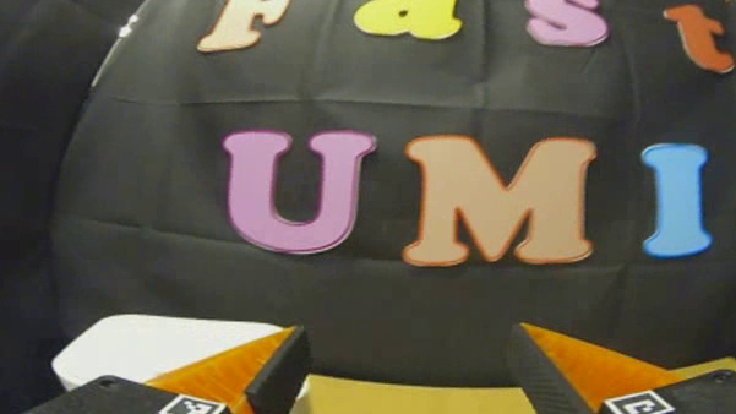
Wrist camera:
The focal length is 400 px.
The picture puts point <450, 6> at a depth of 0.78 m.
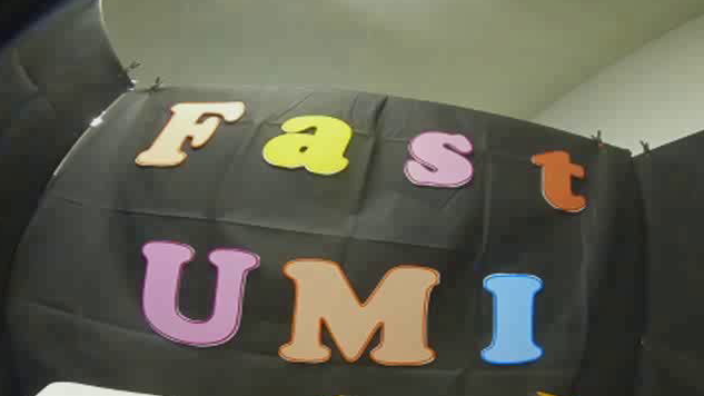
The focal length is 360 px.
The picture puts point <152, 353> at a depth of 0.69 m.
